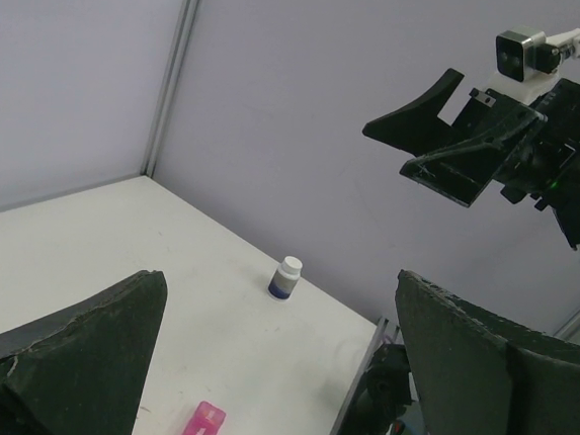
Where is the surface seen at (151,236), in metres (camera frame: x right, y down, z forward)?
(-0.296, 0.040, 0.836)

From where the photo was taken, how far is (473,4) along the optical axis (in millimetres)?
707

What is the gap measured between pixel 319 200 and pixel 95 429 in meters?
0.840

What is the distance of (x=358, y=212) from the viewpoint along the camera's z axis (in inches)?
35.07

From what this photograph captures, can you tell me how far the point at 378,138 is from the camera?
0.451 metres

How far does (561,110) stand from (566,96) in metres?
0.014

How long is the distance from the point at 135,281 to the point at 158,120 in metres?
0.974

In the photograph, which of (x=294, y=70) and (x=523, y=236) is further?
(x=294, y=70)

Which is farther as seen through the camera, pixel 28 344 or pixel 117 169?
pixel 117 169

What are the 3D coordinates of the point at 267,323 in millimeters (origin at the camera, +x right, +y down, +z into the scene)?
(-43, 203, 756)

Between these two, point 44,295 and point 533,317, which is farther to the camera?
point 533,317

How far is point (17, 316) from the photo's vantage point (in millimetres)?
554

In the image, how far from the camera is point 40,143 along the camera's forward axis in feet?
2.455

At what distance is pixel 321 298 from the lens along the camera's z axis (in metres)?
0.889

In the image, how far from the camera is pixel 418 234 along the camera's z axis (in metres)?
0.852

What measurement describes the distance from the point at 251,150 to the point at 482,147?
65.6cm

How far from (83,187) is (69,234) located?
7.83 inches

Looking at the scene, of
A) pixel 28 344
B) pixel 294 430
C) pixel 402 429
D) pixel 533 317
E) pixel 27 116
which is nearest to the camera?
pixel 28 344

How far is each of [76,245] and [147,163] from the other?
399 mm

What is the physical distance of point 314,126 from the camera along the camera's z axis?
87.8 cm

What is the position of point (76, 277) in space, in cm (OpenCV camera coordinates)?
(-36.4, 10.2, 65.8)

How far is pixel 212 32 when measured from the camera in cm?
91.0

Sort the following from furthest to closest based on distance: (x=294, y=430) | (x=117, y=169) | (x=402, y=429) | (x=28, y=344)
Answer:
(x=117, y=169)
(x=402, y=429)
(x=294, y=430)
(x=28, y=344)
